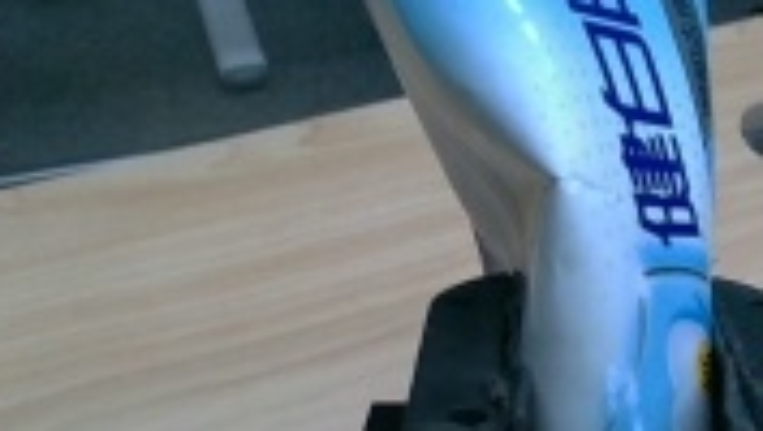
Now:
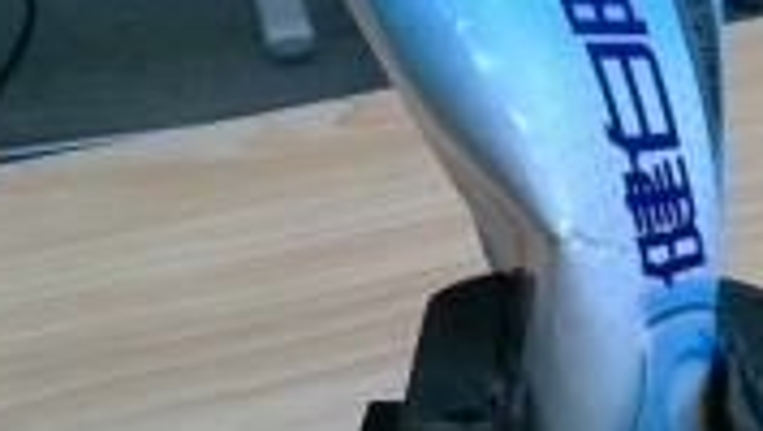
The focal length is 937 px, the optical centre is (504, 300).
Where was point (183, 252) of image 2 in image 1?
[165, 262]
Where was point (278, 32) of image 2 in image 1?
[231, 60]
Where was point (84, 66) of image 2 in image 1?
[39, 99]
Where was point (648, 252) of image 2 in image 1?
moved
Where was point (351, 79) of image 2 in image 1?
[305, 104]
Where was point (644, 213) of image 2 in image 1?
moved
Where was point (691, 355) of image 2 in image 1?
moved
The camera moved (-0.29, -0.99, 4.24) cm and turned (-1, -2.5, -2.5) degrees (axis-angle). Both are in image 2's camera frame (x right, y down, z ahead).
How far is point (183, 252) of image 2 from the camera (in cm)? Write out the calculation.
Match in image 1: (165, 262)
Lens distortion: small
Corrected for the turn = (165, 262) rotated by (1, 2.5, 2.5) degrees = (213, 233)
Disparity in x = 213 − 183 = 30 px
Pixels from centre = 213 − 504 = -291 px
Depth = (focal length × move right − pixels from centre × move ahead) ÷ disparity = (937 × (-0.29) − (-291) × 4.24) ÷ 30 = (-271.73 − (-1233.84)) ÷ 30 = 962.11 ÷ 30 = 32.1 cm
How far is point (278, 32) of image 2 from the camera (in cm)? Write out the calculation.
Match in image 1: (231, 60)
Lens distortion: small
Corrected for the turn = (231, 60) rotated by (1, 2.5, 2.5) degrees = (285, 35)
Disparity in x = 285 − 278 = 7 px, too small to triangulate
Estimated depth ≈ 130.8 cm
